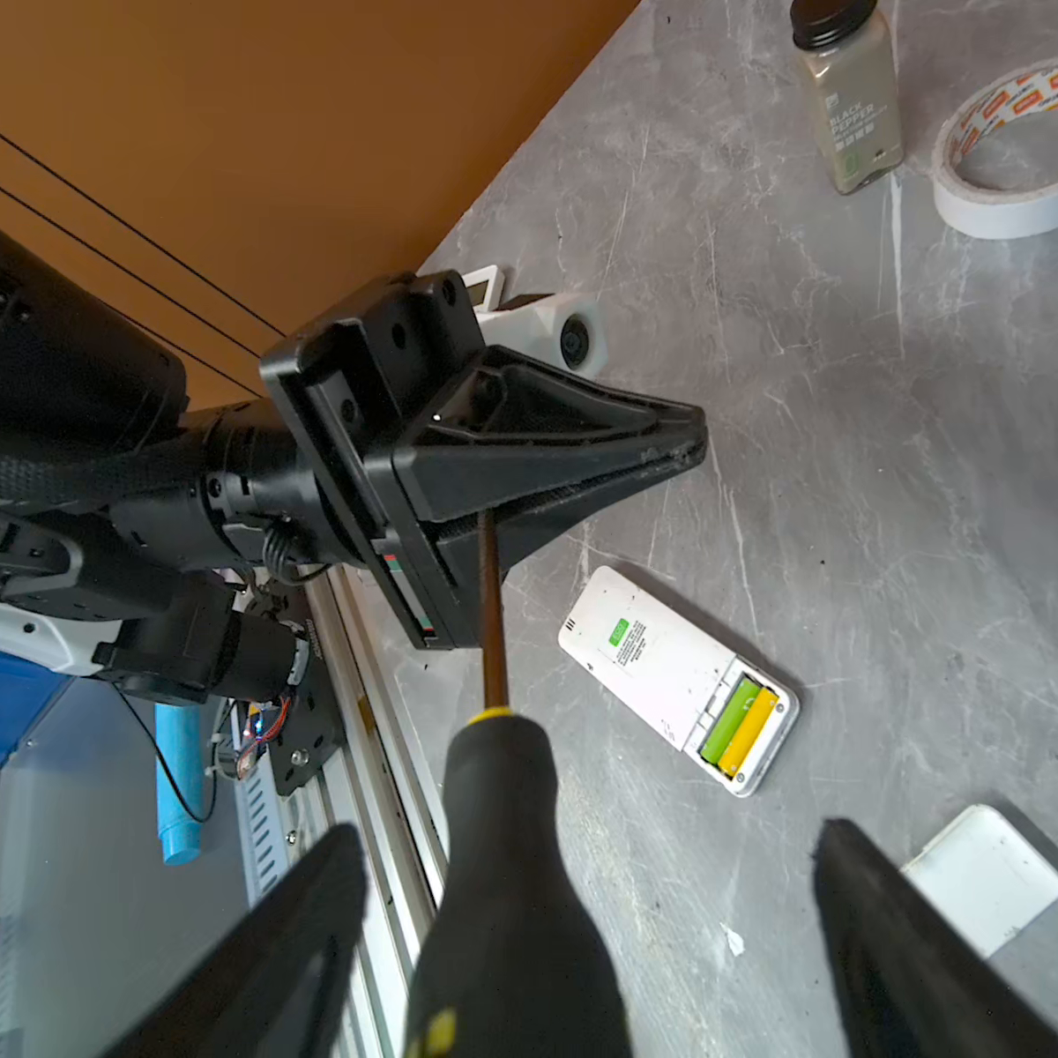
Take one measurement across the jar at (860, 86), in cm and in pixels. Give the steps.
Actual size ~ 4.8 cm
Opposite edges: (811, 99), (897, 78)
Size in pixels = sqrt((897 - 811)**2 + (99 - 78)**2) = 89 px
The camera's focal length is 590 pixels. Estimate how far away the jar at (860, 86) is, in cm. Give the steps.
Depth = focal length * actual size / size in pixels = 590 * 4.8 / 89 = 31.8 cm
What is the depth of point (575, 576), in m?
0.397
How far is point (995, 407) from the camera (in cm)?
29.8
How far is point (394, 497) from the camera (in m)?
0.158
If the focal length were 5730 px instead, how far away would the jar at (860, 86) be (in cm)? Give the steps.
Depth = focal length * actual size / size in pixels = 5730 * 4.8 / 89 = 309.0 cm
